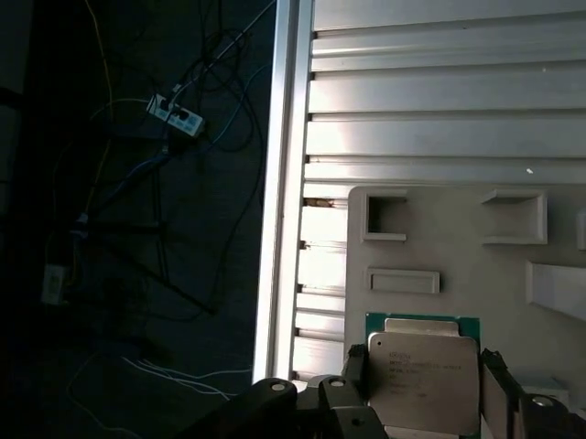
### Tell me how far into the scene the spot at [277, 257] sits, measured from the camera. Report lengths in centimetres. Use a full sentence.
From the lens, the spot at [277, 257] is about 30.8 centimetres away.

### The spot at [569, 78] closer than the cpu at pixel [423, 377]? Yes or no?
no

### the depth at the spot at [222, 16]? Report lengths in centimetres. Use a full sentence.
The distance between the lens and the spot at [222, 16] is 118.4 centimetres.

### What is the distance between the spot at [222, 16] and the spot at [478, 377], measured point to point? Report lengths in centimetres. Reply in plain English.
Straight-line distance, the spot at [222, 16] to the spot at [478, 377]: 132.3 centimetres.

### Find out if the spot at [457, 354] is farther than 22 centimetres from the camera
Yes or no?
no

